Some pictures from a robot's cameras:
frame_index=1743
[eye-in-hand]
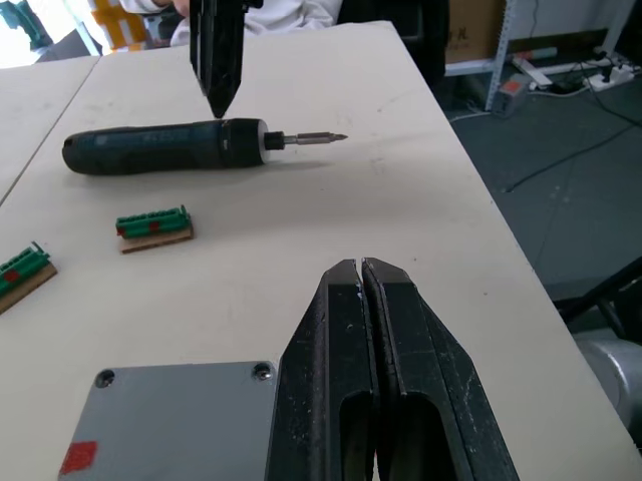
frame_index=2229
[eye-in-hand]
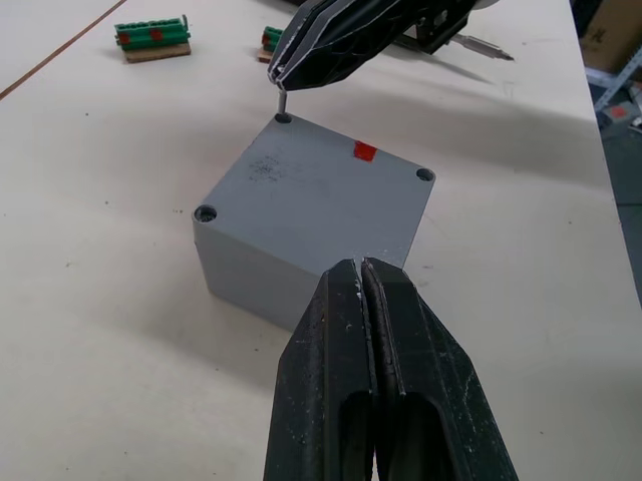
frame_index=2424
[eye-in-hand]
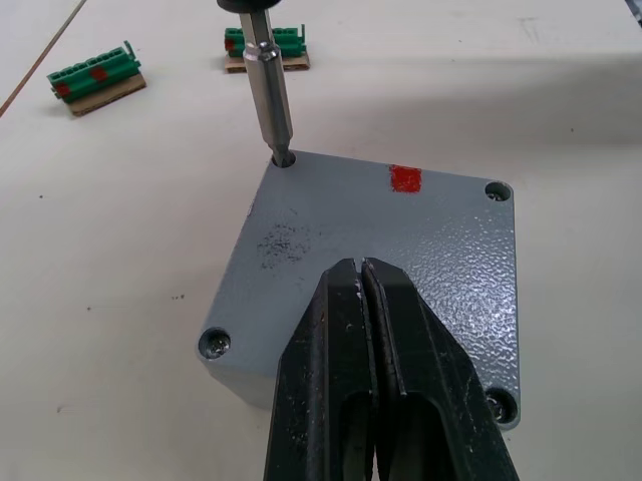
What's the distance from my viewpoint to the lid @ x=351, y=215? 11.2 cm
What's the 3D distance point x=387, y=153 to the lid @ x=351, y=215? 9.4 cm
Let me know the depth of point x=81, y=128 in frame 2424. 20.6 cm
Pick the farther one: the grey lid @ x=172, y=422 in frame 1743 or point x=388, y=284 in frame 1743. the grey lid @ x=172, y=422 in frame 1743
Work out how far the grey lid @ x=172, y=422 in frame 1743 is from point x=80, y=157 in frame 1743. 26.3 cm
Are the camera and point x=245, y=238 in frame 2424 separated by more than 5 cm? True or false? true
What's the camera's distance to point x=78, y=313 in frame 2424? 15.0 cm
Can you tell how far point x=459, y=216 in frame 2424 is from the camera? 11.2 cm
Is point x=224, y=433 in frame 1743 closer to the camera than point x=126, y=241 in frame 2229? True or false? true
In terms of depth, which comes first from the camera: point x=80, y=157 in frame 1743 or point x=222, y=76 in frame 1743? point x=222, y=76 in frame 1743
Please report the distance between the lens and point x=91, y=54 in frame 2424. 24.0 cm
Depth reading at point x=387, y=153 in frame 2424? 19.5 cm
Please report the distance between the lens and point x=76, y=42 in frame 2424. 24.6 cm
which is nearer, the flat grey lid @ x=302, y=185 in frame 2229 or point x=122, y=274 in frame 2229 the flat grey lid @ x=302, y=185 in frame 2229
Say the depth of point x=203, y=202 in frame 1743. 30.3 cm
